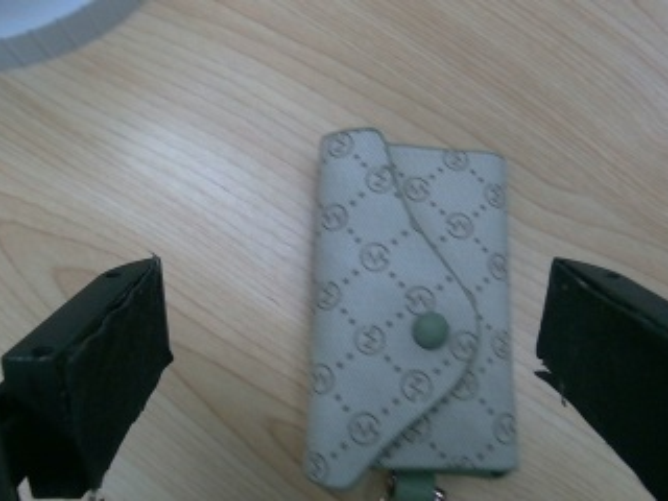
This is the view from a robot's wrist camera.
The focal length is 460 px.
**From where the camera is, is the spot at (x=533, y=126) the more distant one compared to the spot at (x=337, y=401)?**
yes

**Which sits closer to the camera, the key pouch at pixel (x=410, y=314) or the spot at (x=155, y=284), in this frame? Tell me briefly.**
The closer one is the spot at (x=155, y=284).

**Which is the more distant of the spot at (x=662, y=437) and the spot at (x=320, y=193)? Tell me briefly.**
That's the spot at (x=320, y=193).

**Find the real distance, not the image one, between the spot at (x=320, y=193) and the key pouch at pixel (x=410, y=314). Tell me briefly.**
Roughly 4.8 centimeters in a straight line.

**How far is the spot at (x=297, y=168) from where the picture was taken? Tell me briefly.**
Roughly 16.7 centimeters.

